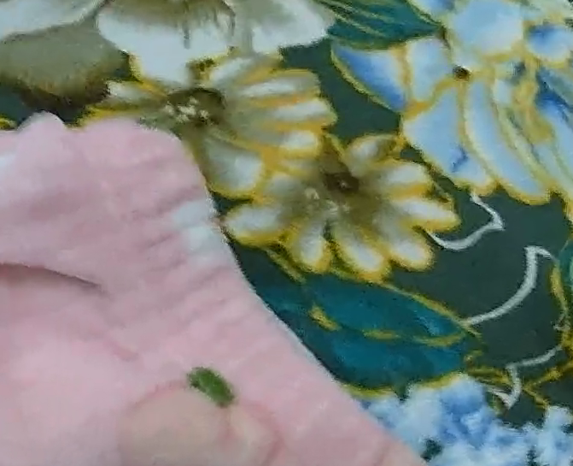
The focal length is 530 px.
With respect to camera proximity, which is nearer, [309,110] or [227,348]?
[227,348]

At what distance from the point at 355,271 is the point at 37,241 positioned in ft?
0.349

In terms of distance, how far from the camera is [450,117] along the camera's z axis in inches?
8.69

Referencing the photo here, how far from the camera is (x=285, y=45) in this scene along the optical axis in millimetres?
227

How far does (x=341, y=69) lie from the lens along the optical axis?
0.223m

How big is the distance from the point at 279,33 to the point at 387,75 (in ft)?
0.165

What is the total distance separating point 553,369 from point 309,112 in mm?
136

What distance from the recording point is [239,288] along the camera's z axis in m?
0.149

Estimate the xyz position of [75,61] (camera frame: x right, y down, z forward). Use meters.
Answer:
(-0.088, -0.081, 0.213)

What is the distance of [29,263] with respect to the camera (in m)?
0.131

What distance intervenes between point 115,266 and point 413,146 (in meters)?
0.131

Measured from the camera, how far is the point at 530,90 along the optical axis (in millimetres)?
239

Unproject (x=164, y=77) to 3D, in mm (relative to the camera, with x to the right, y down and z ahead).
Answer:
(-48, -68, 212)

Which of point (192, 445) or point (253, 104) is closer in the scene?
point (192, 445)

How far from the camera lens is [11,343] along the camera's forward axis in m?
0.128

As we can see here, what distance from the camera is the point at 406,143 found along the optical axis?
0.211 metres

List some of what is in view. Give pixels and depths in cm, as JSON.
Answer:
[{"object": "bedspread", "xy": [523, 240], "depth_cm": 20.1}]
